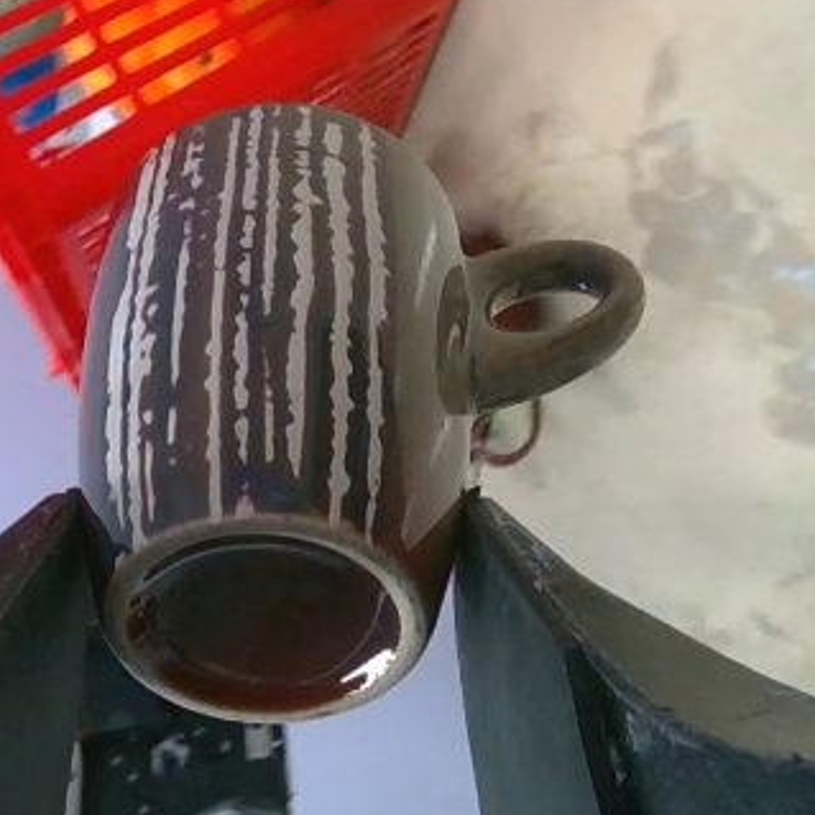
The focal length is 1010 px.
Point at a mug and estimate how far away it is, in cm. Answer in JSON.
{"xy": [297, 348], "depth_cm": 12.0}
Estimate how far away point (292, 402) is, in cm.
11.7
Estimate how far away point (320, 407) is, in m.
0.12
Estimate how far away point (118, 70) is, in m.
0.39
